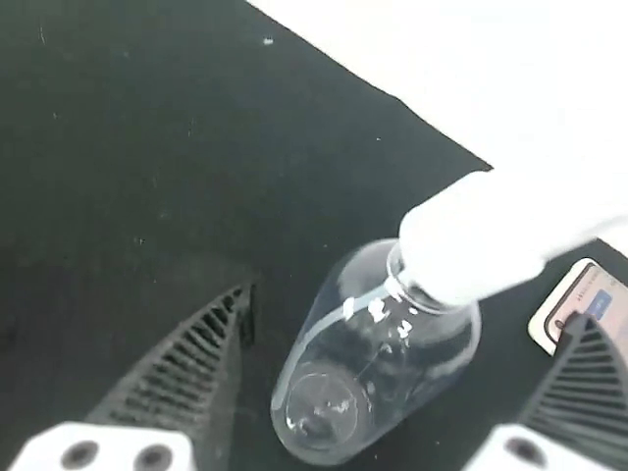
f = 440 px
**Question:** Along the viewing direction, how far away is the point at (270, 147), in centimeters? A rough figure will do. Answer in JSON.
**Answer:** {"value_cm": 26}

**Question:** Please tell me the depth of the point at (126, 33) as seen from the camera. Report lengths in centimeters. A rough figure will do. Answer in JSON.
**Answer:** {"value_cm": 29}

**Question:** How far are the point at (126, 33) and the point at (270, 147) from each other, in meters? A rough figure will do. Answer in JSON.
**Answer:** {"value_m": 0.13}

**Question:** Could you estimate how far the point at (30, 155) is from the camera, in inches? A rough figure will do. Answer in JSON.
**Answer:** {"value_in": 8}

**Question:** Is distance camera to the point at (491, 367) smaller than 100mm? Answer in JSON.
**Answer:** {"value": false}

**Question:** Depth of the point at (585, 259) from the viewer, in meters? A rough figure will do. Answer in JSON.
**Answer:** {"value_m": 0.26}

